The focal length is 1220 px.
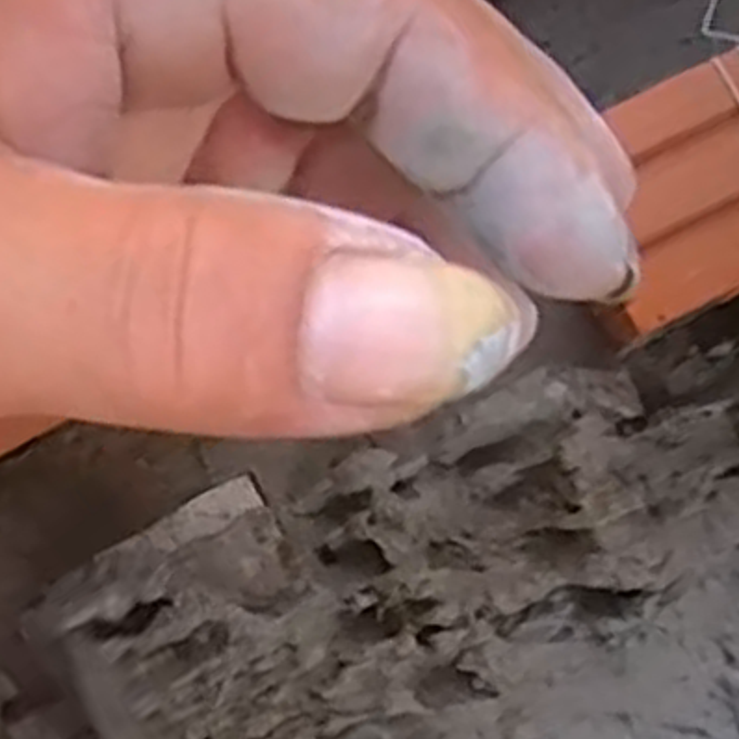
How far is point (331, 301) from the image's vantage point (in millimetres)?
123

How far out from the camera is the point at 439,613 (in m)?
0.518

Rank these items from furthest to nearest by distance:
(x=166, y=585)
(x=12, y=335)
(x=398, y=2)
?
1. (x=166, y=585)
2. (x=398, y=2)
3. (x=12, y=335)

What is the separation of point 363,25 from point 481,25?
1.6cm

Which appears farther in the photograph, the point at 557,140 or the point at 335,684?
the point at 335,684

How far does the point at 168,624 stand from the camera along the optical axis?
51.2cm

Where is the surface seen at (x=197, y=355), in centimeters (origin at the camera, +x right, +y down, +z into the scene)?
(-1.7, -0.1, 11.9)

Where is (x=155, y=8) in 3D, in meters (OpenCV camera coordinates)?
(-0.023, -0.039, 0.132)

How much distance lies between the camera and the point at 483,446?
21.06 inches

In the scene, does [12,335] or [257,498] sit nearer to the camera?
[12,335]

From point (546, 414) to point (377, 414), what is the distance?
0.409 m

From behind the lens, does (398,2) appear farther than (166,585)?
No

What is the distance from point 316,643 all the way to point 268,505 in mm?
63

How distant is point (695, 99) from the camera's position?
51.9 cm

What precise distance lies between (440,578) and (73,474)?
0.552ft

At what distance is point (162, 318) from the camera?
119mm

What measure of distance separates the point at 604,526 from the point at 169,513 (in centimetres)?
18.8

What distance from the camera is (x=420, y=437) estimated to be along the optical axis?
533 millimetres

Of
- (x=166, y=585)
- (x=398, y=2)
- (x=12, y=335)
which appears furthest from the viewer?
(x=166, y=585)

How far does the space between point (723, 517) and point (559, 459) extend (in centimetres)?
8.2

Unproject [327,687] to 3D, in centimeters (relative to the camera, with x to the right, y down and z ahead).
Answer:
(-1.8, 13.6, 52.0)

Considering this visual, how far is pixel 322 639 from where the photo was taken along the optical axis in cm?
52.5

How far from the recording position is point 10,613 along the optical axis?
1.731 ft
